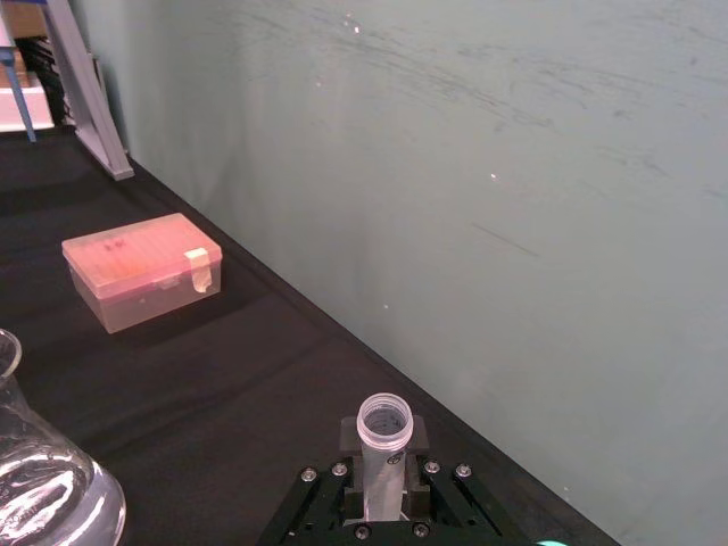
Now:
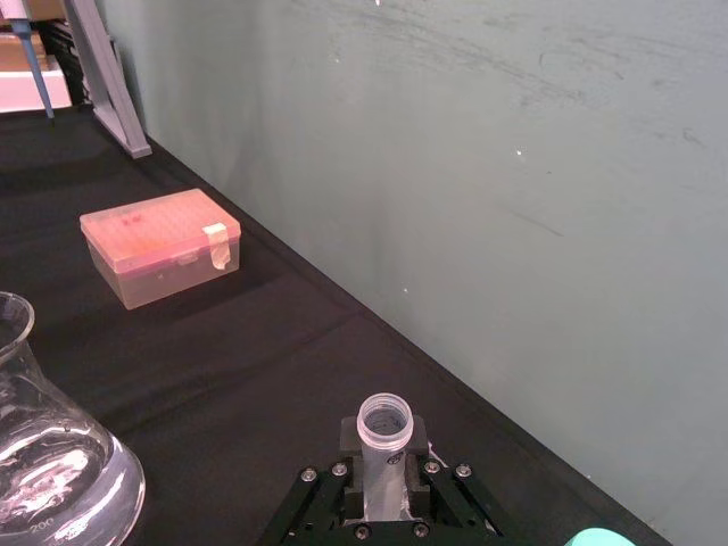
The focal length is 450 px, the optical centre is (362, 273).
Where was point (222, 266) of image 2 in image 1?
[203, 289]
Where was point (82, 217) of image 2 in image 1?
[64, 243]
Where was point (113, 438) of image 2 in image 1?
[94, 463]
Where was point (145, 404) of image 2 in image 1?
[126, 428]
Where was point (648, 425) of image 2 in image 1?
[621, 439]
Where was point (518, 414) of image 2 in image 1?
[497, 429]
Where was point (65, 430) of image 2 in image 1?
[48, 457]
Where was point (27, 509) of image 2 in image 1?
[8, 536]
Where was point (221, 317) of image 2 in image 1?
[202, 340]
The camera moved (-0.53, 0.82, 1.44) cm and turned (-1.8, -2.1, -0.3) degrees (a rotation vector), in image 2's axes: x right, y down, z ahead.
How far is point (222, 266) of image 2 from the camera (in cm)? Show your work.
Match in image 1: (203, 289)
Lens distortion: small
With the camera's turn undone = (203, 289) rotated by (1.8, 2.1, 0.3) degrees = (221, 274)
Shift in y = 274 − 266 = 8 px, too small to triangulate
Estimated depth ≈ 43.3 cm
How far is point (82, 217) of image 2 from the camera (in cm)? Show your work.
Match in image 1: (64, 243)
Lens distortion: small
With the camera's turn undone = (64, 243) rotated by (1.8, 2.1, 0.3) degrees = (87, 228)
Shift in y = 228 − 217 = 11 px
Pixels from centre = 228 − 273 = -45 px
Depth = (focal length × move down − pixels from centre × move ahead) / shift = (450 × 0.82 − (-45) × 1.44) / 11 = (369 − (-64.8)) / 11 = 433.8 / 11 = 39.4 cm
